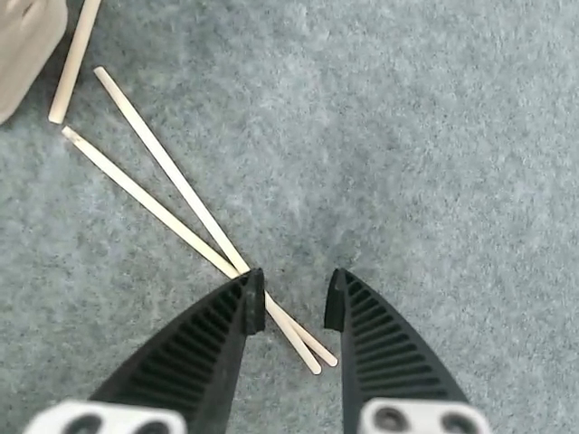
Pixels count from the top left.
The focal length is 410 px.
How far is the point at (378, 139) from where the picture was taken in cm? Round it.
about 25 centimeters
depth from camera for the point at (79, 344)
Use cm. Round it.
about 19 centimeters
Checking: how far is the point at (413, 316) from my camera right now in cm? Round it.
about 27 centimeters
Estimate the camera's range to the point at (552, 328). Use cm. Round it.
about 33 centimeters
camera to the point at (432, 82) longer than camera to the point at (536, 129)? (Y/N)
N
What is the Euclidean distance between the point at (79, 344) and the point at (432, 82) in cm? Round it.
about 25 centimeters
